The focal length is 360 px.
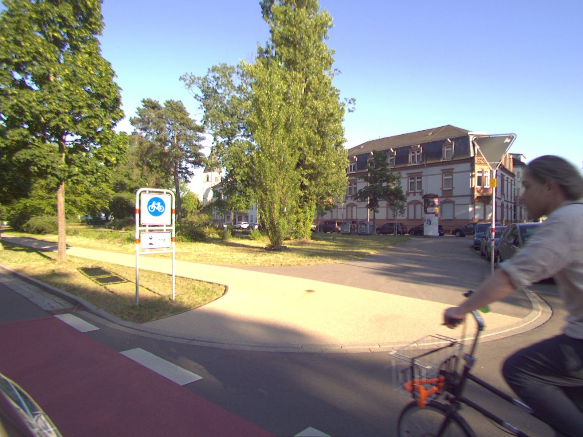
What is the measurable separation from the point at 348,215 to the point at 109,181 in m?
48.6

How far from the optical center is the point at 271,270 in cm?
1055

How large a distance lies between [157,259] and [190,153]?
5097cm

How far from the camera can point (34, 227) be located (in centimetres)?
3963

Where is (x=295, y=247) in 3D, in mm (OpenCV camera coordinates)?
(201, 1349, 17293)

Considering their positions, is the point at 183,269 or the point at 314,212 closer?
the point at 183,269

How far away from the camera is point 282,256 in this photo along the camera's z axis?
13568 millimetres

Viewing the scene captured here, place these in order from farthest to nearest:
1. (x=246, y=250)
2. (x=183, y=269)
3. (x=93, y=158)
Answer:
(x=246, y=250), (x=93, y=158), (x=183, y=269)

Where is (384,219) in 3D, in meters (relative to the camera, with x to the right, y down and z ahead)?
(13.92, 0.10, 53.60)

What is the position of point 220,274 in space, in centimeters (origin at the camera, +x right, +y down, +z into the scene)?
(-192, 147, 1001)

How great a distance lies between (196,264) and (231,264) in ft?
3.87

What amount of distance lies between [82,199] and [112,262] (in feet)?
108

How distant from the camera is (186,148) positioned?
66068 millimetres

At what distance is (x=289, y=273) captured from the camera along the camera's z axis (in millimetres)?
9900

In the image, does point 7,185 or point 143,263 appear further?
point 7,185

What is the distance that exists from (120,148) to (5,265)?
17.7 ft

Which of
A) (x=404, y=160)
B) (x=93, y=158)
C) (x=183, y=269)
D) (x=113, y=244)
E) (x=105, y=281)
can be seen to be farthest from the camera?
(x=404, y=160)

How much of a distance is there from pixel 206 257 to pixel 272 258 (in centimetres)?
290

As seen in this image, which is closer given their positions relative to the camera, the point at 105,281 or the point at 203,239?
the point at 105,281

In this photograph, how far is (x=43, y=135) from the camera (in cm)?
1180

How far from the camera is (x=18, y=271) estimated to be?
11162mm

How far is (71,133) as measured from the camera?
12811 millimetres

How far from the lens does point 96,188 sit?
143 ft
